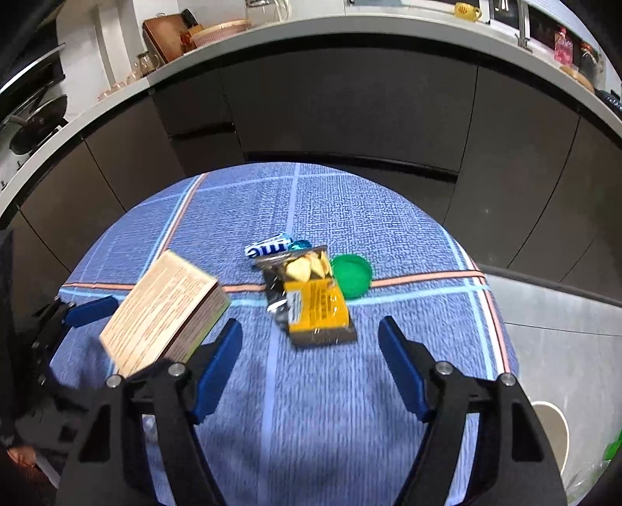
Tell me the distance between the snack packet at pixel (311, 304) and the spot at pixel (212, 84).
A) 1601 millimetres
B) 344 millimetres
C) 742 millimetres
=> C)
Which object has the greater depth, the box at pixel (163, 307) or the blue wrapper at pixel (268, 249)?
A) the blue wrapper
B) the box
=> A)
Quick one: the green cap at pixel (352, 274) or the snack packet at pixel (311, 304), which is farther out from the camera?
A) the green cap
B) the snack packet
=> A)
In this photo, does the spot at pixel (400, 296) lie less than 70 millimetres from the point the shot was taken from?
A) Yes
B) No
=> B)
